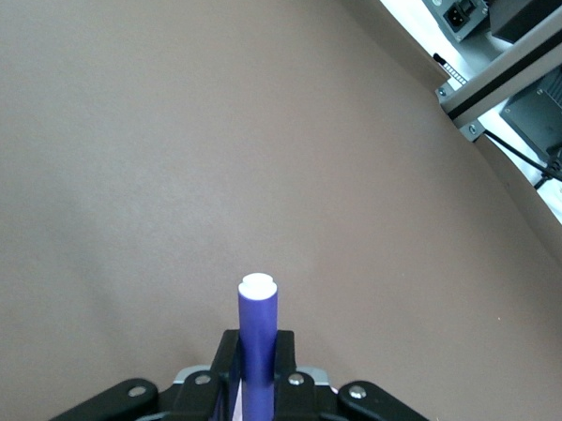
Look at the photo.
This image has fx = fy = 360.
How much distance lies between the purple pen at (257, 329) and point (264, 269), point to point, in millimeters? -> 164 millimeters
distance from camera to the purple pen at (257, 329), in millimeters? -> 144 millimeters
closest to cam between point (111, 202) and point (351, 186)? -> point (111, 202)
